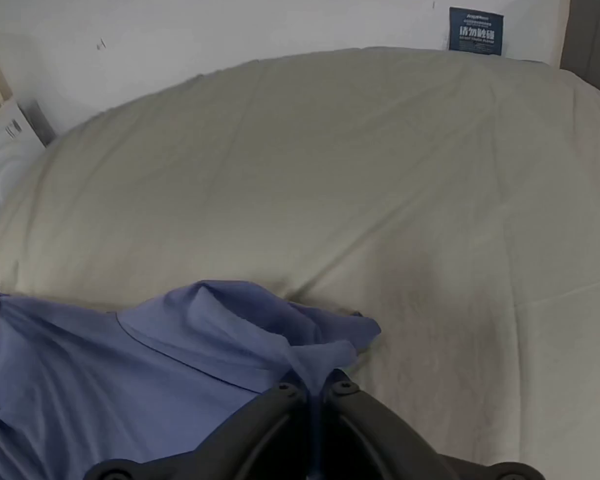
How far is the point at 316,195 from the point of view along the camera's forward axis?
10.64 inches

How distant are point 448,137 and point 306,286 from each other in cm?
24.8

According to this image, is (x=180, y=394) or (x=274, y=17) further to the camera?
(x=274, y=17)

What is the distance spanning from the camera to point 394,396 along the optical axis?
0.150 meters

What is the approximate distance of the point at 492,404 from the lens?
0.421 feet

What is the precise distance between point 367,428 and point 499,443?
5.51 inches

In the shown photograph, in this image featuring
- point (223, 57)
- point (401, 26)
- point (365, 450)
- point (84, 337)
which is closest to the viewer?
point (365, 450)

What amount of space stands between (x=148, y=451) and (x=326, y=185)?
28.3cm

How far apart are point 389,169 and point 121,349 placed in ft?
0.998

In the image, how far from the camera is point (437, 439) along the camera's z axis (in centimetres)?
12.7

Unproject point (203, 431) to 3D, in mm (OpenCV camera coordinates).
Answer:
(-68, 128, 151)

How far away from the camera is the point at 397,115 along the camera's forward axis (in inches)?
13.32

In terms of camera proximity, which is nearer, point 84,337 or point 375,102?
point 84,337

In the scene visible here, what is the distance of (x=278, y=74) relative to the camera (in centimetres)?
56.7

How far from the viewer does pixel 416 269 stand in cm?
19.9

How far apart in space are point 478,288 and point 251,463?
0.633 feet

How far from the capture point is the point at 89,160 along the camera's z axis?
0.528 metres

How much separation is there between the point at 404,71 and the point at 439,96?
14.6 centimetres

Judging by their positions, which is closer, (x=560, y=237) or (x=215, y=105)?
(x=560, y=237)

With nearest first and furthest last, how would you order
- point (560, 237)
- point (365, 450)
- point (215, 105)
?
1. point (365, 450)
2. point (560, 237)
3. point (215, 105)

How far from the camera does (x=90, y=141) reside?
25.14 inches

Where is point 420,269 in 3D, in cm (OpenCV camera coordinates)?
(9.2, 2.2, 19.8)

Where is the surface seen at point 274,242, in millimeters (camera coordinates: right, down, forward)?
(-23, 2, 244)
